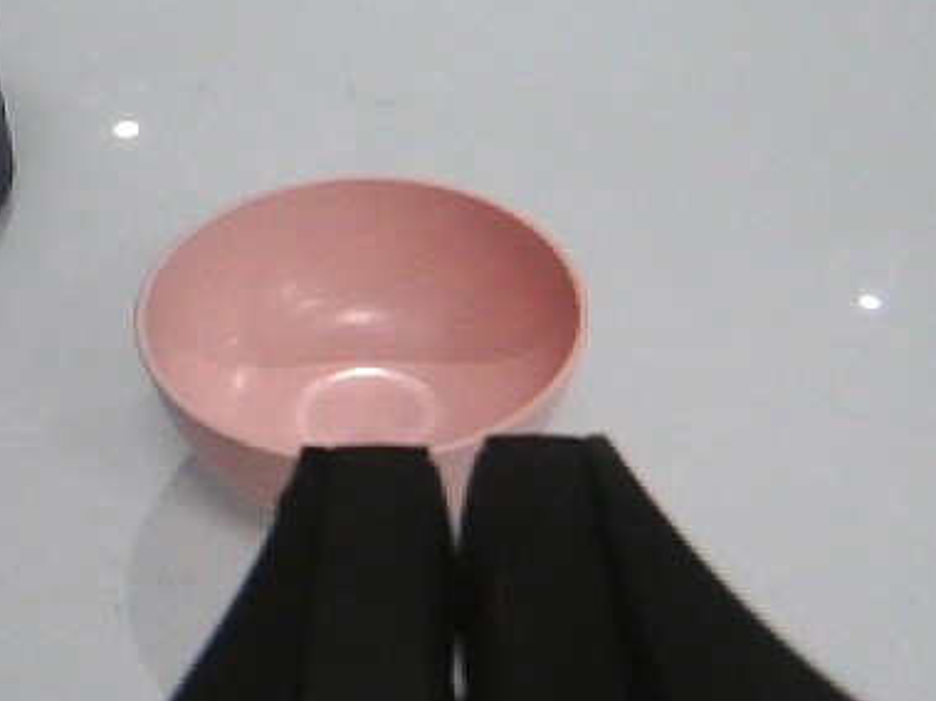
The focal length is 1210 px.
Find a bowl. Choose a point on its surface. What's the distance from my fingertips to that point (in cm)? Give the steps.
Where the fingertips would meet: pixel (458, 533), depth ≈ 11.7 cm
Bowl: pixel (361, 309), depth ≈ 41.7 cm
Forward = object depth - fingertip depth = 41.7 - 11.7 = 30.0 cm
Right of the fingertips ≈ -2.6 cm
Down from the fingertips ≈ 0.6 cm
Total distance = sqrt(forward^2 + right^2 + down^2) = sqrt(30.0^2 + (-2.6)^2 + 0.6^2) = 30.1 cm
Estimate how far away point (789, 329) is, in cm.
45.0
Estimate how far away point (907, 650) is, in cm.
33.8
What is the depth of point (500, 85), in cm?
59.6
